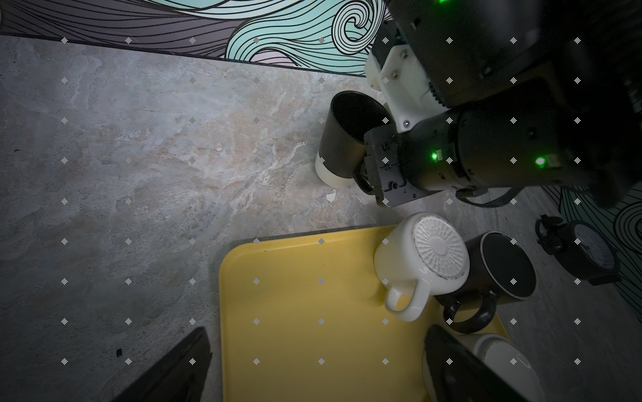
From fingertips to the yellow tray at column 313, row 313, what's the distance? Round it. 0.20 metres
